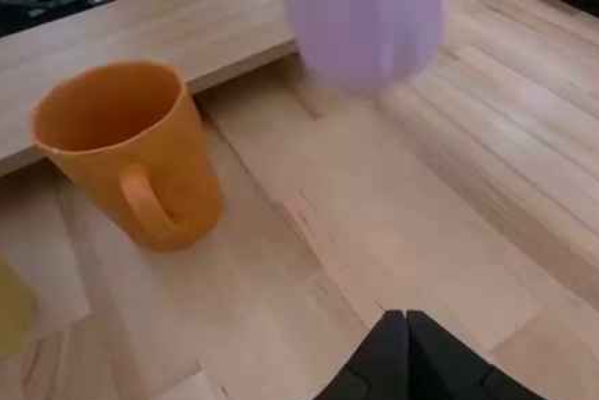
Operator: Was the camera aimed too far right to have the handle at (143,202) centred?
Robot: Yes
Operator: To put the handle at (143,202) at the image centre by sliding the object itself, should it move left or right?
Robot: Right
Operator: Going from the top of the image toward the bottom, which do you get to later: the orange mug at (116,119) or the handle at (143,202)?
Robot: The handle
